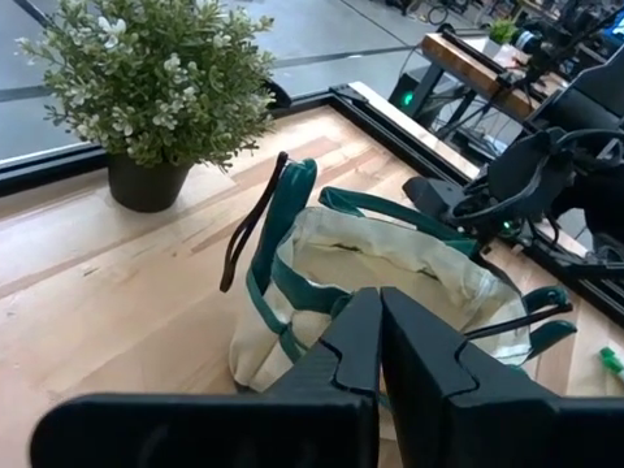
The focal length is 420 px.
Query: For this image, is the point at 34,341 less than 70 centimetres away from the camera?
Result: Yes
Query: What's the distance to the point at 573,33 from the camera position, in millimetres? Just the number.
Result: 1523
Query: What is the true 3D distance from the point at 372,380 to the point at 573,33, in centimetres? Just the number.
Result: 192.6
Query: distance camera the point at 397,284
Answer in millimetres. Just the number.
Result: 354
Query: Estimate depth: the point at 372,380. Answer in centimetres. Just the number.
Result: 6.1
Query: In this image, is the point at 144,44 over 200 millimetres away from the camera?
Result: Yes
